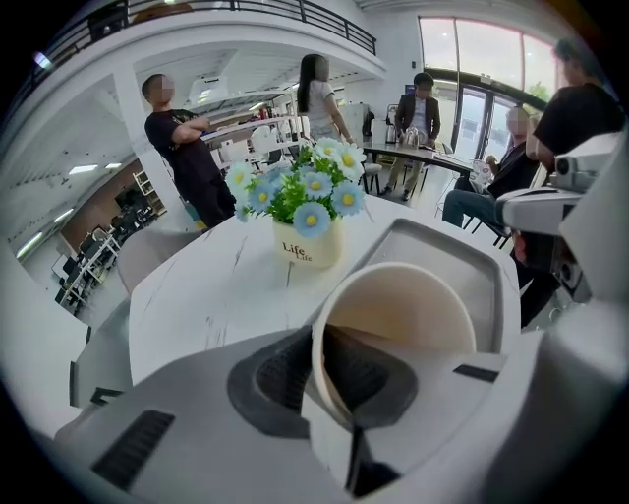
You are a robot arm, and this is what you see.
[request] Please report the distance between the lens and the surface at (413, 130). Use cm. Just the number.
[reply] 101.6
[request] How far from the camera would you say the surface at (305, 198) is? Use cm. Just the number.
[reply] 14.6
[request] the depth at the surface at (258, 191)? Use cm. Just the number.
[reply] 15.1
[request] Tell me the distance between the camera and the surface at (256, 290). Use cm. Just the number.
[reply] 23.0
[request] Next: the surface at (302, 234) or the surface at (335, 130), which is closer to the camera?
[reply] surface at (302, 234)
[request] From where this photo was taken, how far away is the surface at (334, 221)? Use cm. Just the number.
[reply] 19.3
[request] Taking depth into account, what's the distance between the surface at (256, 290) and the surface at (258, 191)? Use cm. Just the number.
[reply] 15.7
